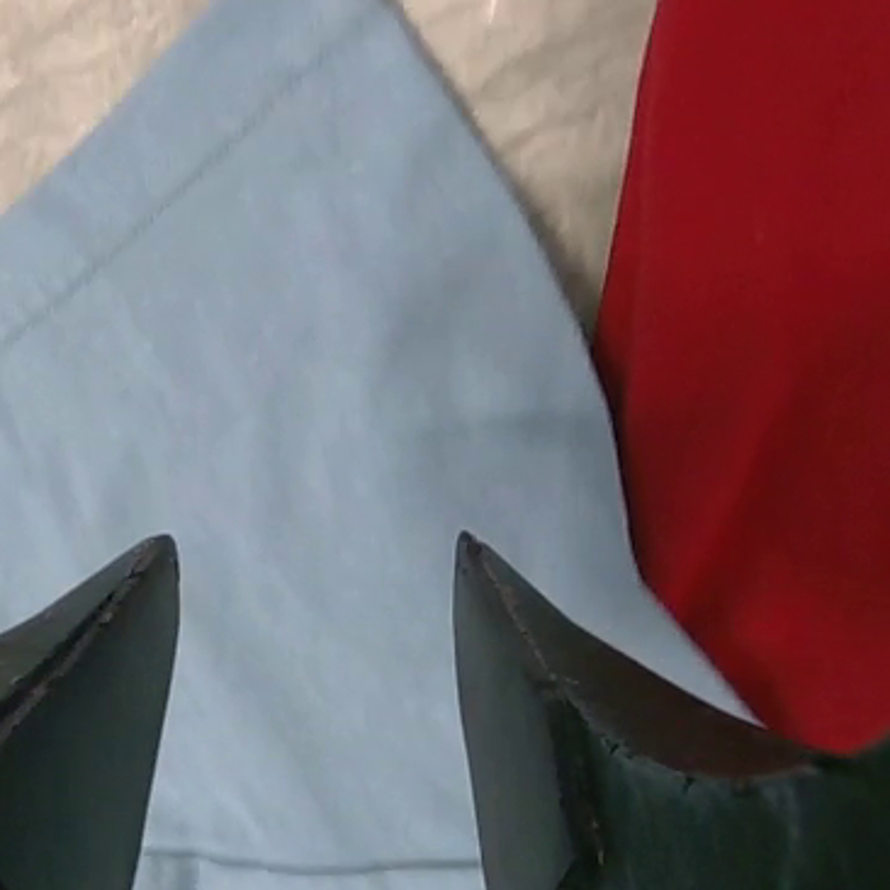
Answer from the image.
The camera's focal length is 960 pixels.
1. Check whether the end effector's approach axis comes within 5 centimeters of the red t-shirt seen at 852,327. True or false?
false
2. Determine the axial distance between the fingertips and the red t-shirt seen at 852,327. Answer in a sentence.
Ignoring sideways offset, the red t-shirt seen at 852,327 is ahead of the fingertips along the tool axis by 3.2 centimeters.
